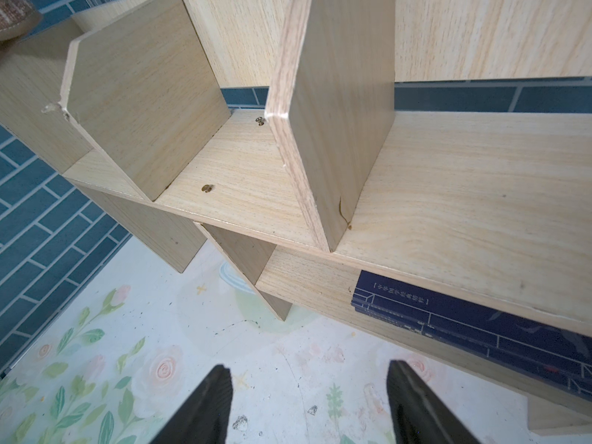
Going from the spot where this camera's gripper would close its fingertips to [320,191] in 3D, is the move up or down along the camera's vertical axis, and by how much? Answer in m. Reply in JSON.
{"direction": "up", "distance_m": 0.068}

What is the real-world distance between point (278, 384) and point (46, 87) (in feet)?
1.500

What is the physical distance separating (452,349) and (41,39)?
1.740 ft

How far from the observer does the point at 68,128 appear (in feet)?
1.079

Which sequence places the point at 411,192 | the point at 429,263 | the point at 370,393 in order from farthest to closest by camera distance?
the point at 370,393 → the point at 411,192 → the point at 429,263

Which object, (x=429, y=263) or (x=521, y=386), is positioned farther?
(x=521, y=386)

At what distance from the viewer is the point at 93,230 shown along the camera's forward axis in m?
0.648

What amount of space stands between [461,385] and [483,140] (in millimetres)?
281

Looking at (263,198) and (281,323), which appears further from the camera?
(281,323)

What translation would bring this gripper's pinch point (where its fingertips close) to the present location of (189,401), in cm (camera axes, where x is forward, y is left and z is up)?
(-2.1, 3.4, 0.4)

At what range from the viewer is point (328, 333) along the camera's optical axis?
0.382 metres

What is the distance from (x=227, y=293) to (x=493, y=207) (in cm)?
42.7

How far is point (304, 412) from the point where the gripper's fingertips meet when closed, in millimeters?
298

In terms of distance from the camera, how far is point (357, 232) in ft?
0.542

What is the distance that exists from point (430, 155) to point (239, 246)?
0.200 meters

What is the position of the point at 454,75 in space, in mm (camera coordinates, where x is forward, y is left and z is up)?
(180, -115, 98)

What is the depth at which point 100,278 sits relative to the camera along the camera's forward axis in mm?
593

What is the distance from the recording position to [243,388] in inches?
14.35

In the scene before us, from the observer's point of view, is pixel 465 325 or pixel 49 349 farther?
pixel 49 349

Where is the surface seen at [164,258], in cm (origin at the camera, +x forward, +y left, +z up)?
(48.4, 25.2, -6.6)

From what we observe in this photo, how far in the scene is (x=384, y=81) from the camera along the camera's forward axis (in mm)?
178

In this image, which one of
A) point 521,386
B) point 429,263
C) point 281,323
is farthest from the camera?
point 281,323

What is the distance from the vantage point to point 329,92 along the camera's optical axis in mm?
119

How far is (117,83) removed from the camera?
0.650ft

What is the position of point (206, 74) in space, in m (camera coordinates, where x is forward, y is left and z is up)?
(0.266, 0.093, 0.143)

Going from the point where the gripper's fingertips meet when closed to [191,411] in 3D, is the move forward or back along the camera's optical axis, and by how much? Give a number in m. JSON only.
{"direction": "back", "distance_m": 0.025}

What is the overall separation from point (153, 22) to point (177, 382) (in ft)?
1.439
